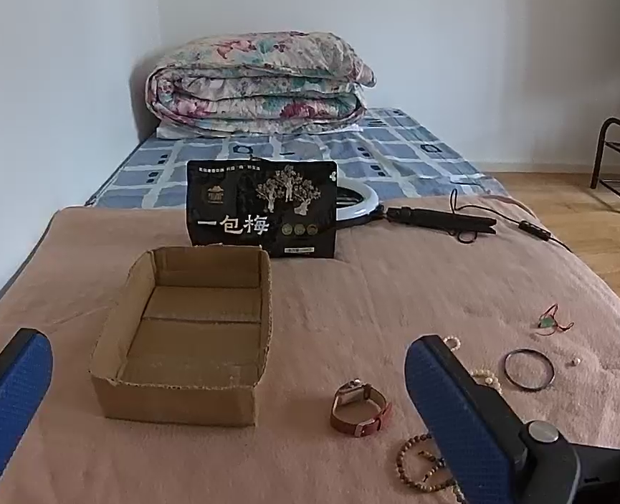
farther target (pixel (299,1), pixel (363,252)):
pixel (299,1)
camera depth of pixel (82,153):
90.5 centimeters
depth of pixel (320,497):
34.7 centimeters
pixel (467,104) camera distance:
194.1 centimeters
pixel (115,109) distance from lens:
111.9 centimeters
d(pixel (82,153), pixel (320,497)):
89.2 centimeters
